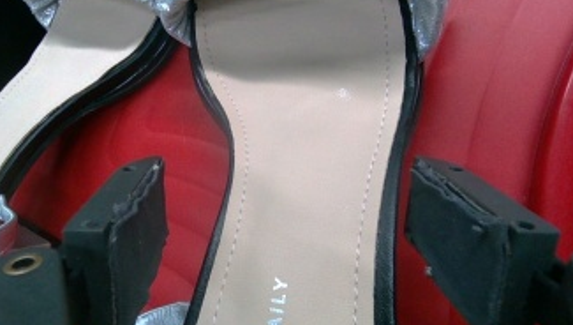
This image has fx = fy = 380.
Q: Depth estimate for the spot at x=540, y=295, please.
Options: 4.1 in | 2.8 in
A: 2.8 in
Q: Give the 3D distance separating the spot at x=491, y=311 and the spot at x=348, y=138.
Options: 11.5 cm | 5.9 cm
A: 5.9 cm
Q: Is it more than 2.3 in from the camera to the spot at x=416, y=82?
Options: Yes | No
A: Yes
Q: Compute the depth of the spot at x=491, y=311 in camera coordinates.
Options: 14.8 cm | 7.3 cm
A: 7.3 cm
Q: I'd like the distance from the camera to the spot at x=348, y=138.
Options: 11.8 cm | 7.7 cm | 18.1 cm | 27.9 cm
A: 11.8 cm
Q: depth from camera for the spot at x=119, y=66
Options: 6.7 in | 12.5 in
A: 6.7 in
